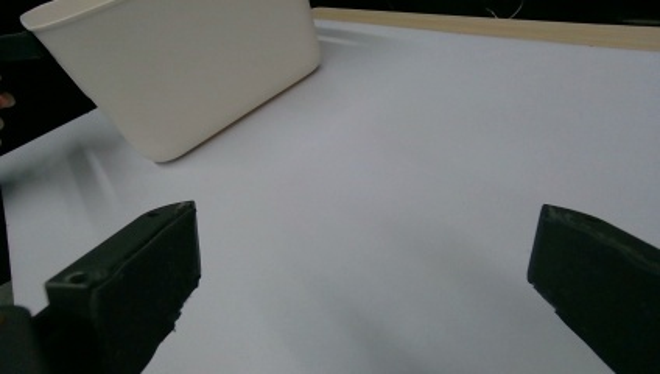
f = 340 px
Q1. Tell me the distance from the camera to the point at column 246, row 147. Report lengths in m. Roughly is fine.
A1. ~0.34 metres

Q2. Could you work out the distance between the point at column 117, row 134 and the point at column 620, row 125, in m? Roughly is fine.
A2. ~0.53 metres

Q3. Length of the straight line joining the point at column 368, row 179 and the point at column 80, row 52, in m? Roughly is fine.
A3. ~0.24 metres

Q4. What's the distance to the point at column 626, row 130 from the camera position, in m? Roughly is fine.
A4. ~0.23 metres

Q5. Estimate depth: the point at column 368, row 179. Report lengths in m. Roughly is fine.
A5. ~0.26 metres

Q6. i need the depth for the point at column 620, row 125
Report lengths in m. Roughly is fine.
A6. ~0.23 metres

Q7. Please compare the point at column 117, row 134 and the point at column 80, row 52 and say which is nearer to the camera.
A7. the point at column 80, row 52

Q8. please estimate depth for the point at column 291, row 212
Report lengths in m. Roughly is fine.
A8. ~0.26 metres

